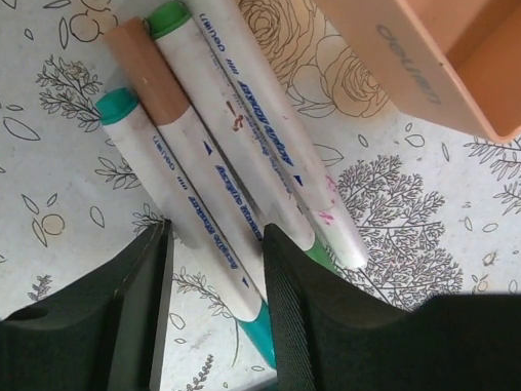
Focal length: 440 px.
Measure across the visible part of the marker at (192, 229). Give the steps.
Real size ≈ 1.3 cm
Edge pixels: (180, 238), (211, 217)
Apparent size = √((211 − 180)² + (238 − 217)²) = 37 px
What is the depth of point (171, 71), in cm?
13.2
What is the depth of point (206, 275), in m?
0.160
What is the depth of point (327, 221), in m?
0.150
